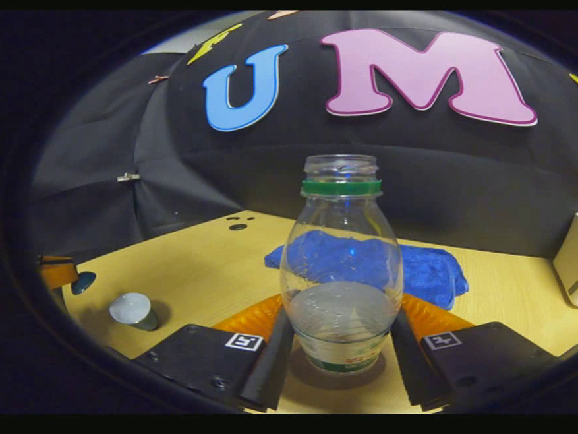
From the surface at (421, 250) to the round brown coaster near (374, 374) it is 28.8 centimeters.
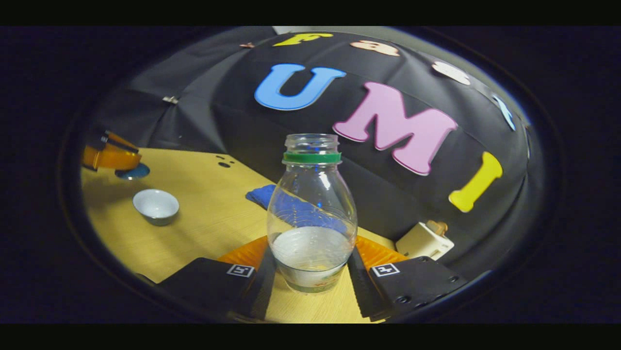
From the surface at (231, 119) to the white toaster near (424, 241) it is 97.4 centimeters.
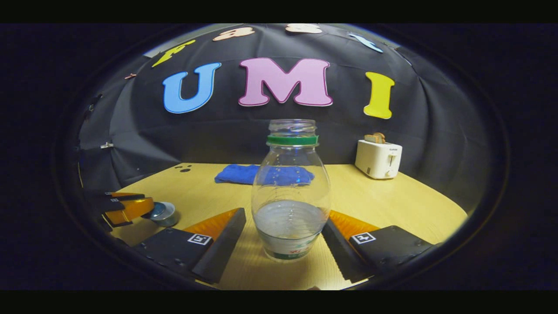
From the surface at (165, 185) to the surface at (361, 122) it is 87.9 centimeters.
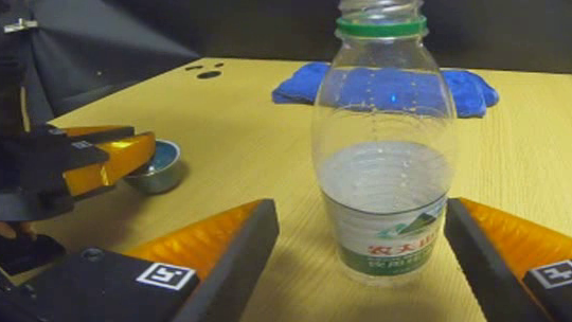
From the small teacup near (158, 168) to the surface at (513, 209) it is 35.5 centimeters.
